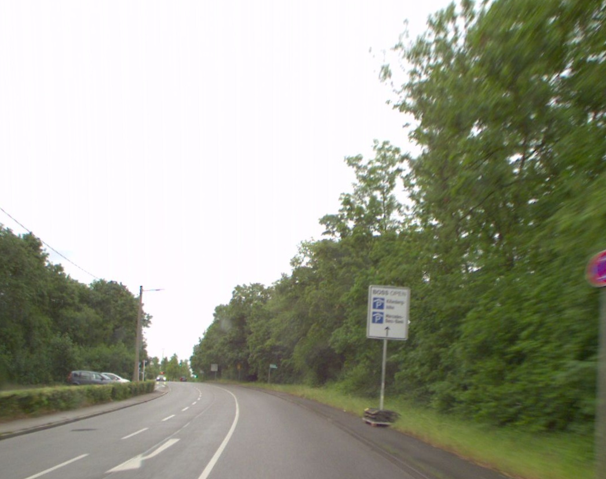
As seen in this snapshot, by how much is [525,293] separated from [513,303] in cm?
150

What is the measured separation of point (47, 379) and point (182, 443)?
153ft

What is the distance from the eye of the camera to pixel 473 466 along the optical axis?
8.45 metres

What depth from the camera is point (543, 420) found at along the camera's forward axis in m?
12.2

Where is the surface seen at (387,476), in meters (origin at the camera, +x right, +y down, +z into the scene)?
(1.32, 3.54, 8.09)

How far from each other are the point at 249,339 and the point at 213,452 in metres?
68.0

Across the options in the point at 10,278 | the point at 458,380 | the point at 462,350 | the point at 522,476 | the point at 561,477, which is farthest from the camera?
the point at 10,278

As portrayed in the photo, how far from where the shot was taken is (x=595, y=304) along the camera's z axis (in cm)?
1046

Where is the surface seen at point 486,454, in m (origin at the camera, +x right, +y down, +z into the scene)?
(3.13, 3.55, 9.08)

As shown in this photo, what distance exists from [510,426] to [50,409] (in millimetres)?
16742

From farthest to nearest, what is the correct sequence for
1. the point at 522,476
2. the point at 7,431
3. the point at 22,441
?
the point at 7,431 → the point at 22,441 → the point at 522,476

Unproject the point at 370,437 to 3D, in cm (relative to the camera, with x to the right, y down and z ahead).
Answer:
(161, 455, 1267)

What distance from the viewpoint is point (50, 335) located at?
196 feet

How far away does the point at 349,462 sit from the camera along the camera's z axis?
9.46 m

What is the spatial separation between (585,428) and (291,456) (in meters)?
5.41

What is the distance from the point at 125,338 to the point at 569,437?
73910 millimetres

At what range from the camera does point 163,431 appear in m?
15.1

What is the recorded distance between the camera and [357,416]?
755 inches

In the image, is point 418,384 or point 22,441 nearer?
point 22,441

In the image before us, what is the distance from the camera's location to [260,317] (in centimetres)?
7238

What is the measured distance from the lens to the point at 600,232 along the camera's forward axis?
9681 mm

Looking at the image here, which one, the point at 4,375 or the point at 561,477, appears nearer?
the point at 561,477

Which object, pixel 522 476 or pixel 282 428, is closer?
pixel 522 476
